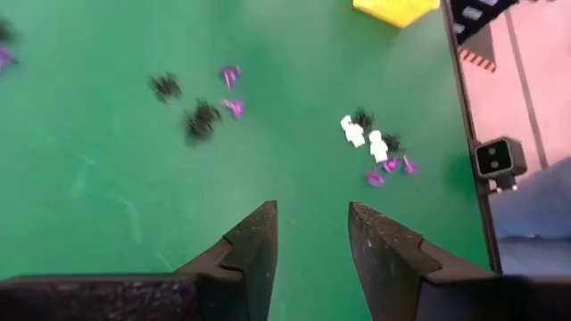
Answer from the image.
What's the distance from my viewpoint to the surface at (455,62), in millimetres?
454
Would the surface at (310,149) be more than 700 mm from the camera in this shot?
No
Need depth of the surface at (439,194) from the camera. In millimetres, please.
356
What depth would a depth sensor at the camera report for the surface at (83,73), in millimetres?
261
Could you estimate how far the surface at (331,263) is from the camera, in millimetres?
283
